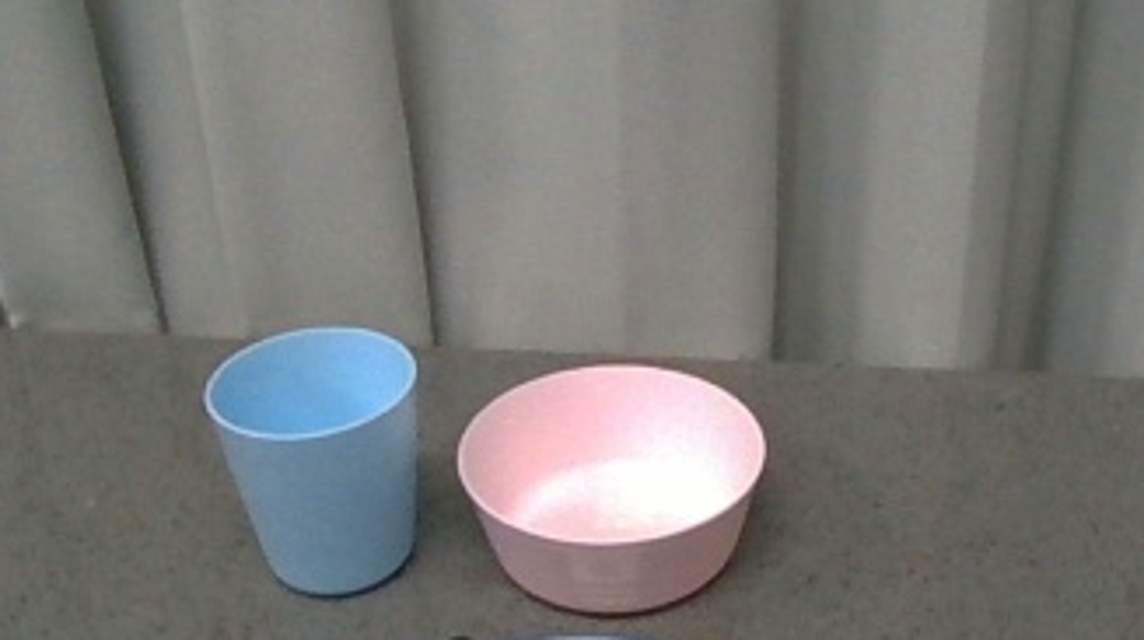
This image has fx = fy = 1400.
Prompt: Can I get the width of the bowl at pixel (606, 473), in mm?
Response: 114 mm

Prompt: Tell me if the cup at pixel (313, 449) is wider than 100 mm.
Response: no

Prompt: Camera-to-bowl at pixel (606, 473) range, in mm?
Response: 606 mm

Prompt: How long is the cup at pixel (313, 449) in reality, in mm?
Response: 104 mm

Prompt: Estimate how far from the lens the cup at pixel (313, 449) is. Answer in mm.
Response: 497 mm

